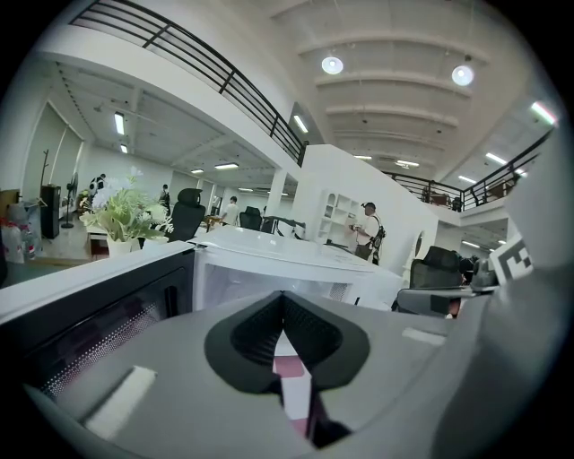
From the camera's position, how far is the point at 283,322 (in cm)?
9.5

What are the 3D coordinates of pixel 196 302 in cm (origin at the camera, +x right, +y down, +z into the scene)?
(-14.4, 12.4, 18.4)

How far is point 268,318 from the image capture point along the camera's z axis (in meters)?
0.08

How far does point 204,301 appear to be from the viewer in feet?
0.64

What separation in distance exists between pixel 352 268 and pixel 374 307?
0.418 ft

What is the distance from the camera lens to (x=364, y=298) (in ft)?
0.80

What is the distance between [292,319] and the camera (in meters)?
0.09

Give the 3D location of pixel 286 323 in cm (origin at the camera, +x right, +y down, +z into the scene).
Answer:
(0.2, 7.5, 9.3)

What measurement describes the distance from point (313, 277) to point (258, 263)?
9.3cm

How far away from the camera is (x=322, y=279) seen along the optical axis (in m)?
0.22

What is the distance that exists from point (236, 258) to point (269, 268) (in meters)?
0.05

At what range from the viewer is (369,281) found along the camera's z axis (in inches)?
9.47

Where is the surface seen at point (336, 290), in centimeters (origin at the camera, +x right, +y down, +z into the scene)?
(11.9, 14.2, 27.8)

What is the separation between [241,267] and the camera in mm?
190

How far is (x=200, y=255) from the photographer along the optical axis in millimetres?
178
